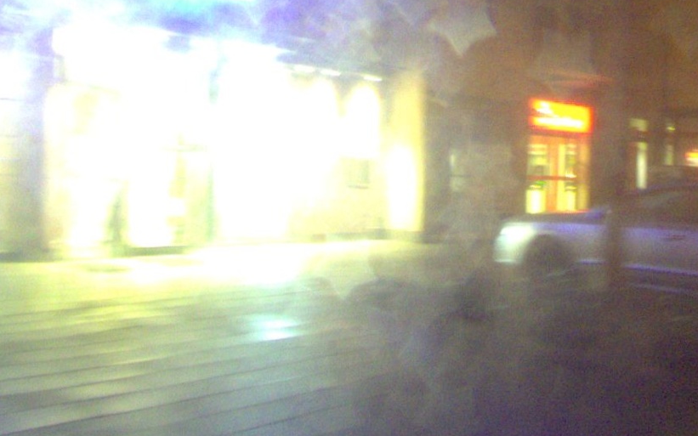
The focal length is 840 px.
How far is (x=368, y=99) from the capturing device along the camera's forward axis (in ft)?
49.9

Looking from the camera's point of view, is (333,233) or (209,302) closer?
(209,302)

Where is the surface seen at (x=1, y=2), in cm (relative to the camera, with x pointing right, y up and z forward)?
(-370, 221, 852)

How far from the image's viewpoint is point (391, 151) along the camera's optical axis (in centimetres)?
1577

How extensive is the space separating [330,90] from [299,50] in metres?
1.42

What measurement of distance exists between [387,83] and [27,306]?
9.48 meters

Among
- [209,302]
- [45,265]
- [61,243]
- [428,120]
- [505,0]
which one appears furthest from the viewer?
[505,0]

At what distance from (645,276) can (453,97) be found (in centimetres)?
758

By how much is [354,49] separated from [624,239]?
7905 millimetres

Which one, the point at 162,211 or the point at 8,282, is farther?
the point at 162,211

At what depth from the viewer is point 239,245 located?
12892 mm

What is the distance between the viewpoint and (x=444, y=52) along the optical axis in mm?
15643

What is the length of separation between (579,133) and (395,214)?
8.81 m

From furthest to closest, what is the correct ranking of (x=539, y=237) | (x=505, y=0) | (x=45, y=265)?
(x=505, y=0), (x=539, y=237), (x=45, y=265)

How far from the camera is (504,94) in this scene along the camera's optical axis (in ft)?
56.2

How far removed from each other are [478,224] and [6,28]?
11.2 m

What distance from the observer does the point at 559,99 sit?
20.3m

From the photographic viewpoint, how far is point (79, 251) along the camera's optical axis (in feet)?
36.9

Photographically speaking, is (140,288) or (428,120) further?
(428,120)

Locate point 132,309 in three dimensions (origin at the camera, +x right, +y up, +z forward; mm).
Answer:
(-1958, -805, 7500)

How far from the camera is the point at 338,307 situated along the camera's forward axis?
331 inches

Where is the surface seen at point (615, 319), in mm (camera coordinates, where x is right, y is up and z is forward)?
(2147, -783, 7307)

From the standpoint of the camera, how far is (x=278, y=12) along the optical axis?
1365 centimetres
